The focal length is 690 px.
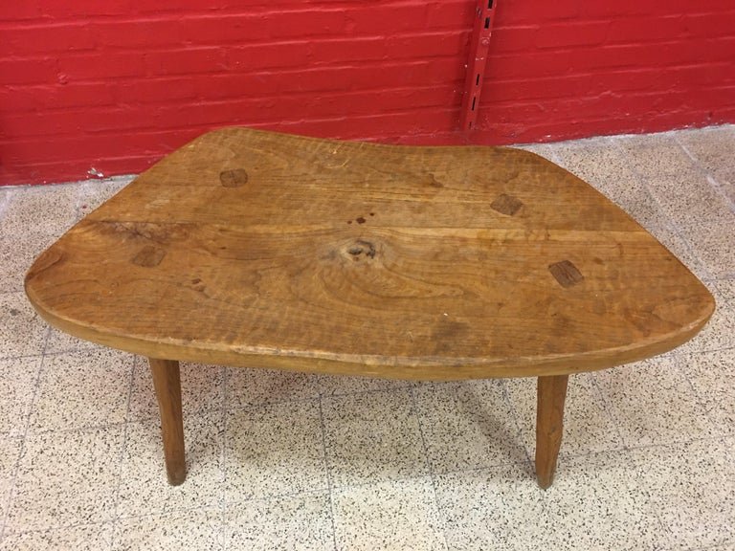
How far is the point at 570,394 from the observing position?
1658 millimetres

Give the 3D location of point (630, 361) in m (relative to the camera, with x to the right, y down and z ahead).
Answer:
(0.43, 0.14, 1.12)

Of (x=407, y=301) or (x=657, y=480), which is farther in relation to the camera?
(x=657, y=480)

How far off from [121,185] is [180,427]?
1.09 metres

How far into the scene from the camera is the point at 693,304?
1.16m

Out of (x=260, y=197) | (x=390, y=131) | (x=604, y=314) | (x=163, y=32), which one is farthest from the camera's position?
(x=390, y=131)

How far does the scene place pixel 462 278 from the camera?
1.22 metres

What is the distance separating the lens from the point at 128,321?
3.70ft

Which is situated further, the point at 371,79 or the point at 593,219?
the point at 371,79

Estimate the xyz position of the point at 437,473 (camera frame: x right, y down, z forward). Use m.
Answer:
(0.15, 0.43, 1.49)

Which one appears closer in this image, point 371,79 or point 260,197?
point 260,197

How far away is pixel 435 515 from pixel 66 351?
3.28 ft

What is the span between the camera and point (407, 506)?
4.71 ft

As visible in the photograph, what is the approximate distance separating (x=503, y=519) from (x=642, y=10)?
5.26 ft

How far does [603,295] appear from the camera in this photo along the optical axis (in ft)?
3.88

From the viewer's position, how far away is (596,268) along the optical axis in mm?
1233

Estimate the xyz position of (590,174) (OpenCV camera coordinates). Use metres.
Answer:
(0.74, -0.34, 2.28)

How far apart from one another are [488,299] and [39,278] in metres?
0.78

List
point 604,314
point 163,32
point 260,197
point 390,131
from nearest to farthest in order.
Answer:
1. point 604,314
2. point 260,197
3. point 163,32
4. point 390,131

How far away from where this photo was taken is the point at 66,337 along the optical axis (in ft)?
5.78

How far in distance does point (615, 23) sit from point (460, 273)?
1.33 m

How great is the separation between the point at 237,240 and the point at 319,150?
339 millimetres

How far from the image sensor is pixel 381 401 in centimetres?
163
